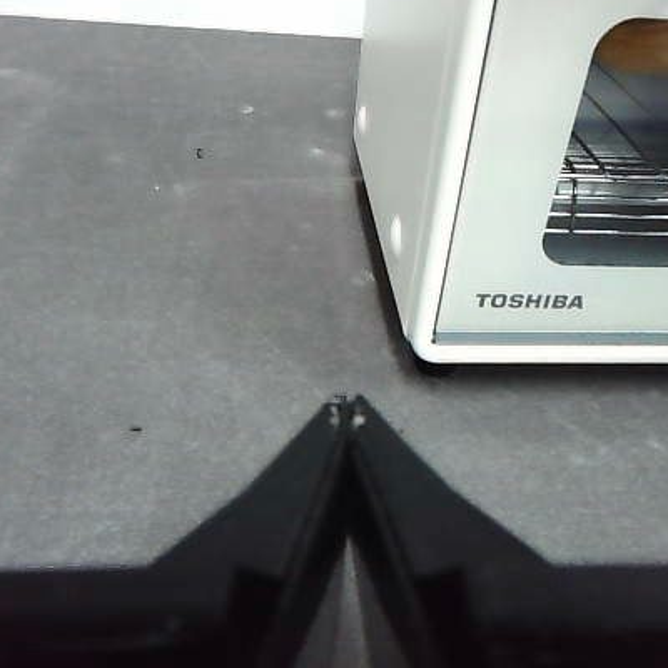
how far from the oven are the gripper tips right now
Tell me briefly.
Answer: The fingertips are 0.154 metres from the oven.
